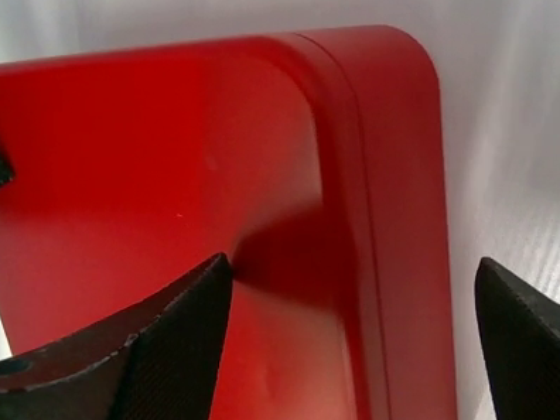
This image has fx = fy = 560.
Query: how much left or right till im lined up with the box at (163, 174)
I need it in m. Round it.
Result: left: 0.05
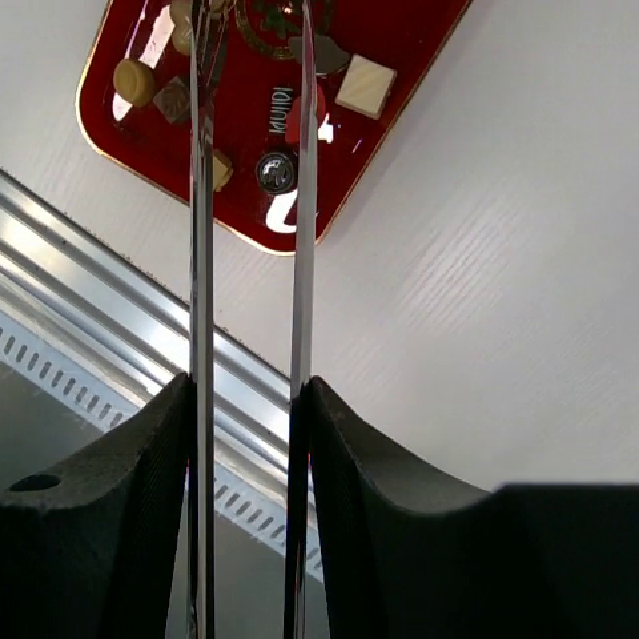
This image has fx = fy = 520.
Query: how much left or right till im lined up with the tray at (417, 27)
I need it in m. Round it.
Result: right: 0.09
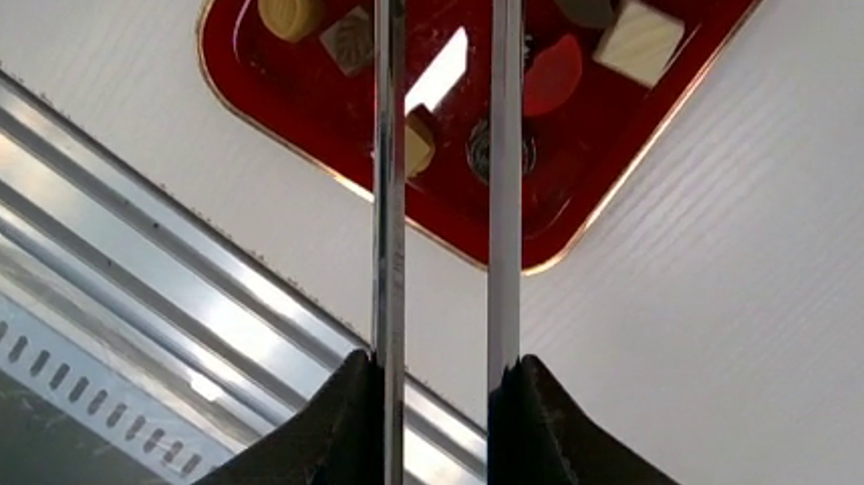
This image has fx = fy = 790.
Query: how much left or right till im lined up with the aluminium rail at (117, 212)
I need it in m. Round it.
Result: left: 0.15
